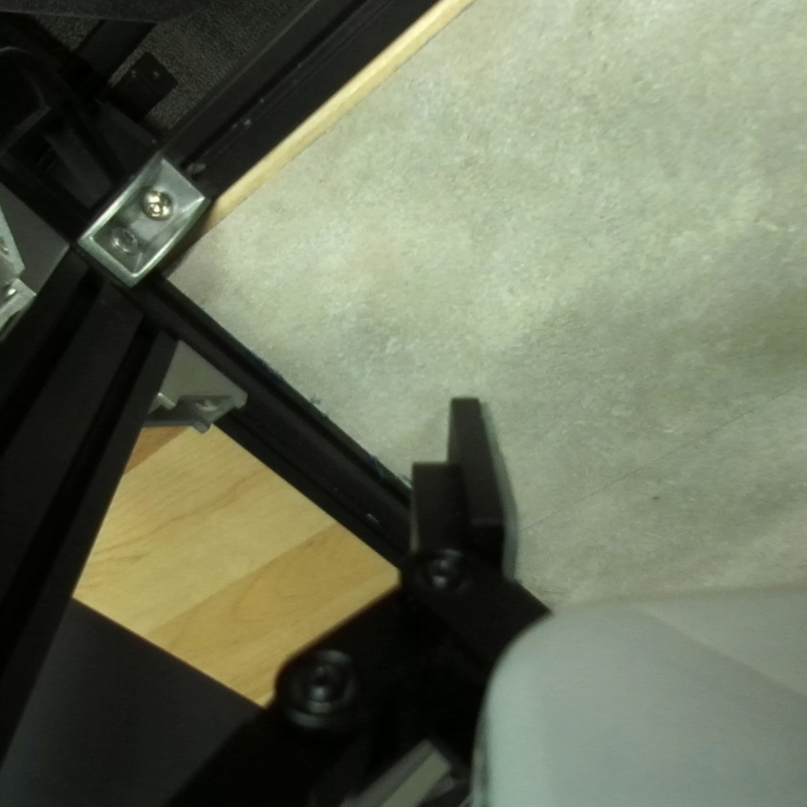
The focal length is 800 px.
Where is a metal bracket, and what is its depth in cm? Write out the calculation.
Position in the image: (155, 208)
Edges: (104, 265), (186, 177)
Size in the image = √((186 − 104)² + (265 − 177)²) = 120 px
True size ≈ 3.4 cm
Depth = focal length × true size ÷ size in the image = 800 × 3.4 ÷ 120 = 22.7 cm
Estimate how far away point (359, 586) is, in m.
0.345
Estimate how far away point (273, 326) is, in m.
0.261
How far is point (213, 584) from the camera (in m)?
0.344
